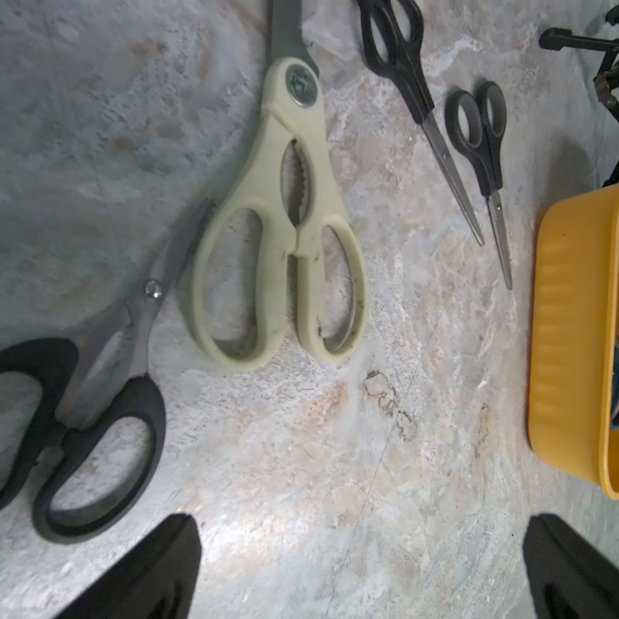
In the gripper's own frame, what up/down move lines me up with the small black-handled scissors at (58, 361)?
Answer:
Go 0.030 metres up.
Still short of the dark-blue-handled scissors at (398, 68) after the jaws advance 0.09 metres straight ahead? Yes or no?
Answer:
Yes
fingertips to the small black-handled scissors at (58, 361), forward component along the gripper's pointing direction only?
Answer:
About 0.031 metres.
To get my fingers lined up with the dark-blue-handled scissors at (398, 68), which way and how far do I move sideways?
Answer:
About 0.020 metres right.
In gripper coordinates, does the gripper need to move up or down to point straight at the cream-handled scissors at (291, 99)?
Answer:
Shift up.
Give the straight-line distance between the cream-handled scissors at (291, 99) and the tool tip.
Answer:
I'd put it at 0.151 metres.
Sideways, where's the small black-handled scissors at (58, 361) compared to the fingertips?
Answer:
Best guess: 0.092 metres left.
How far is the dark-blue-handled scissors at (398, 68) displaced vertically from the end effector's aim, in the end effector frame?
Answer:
Shift 0.117 metres up to line up.
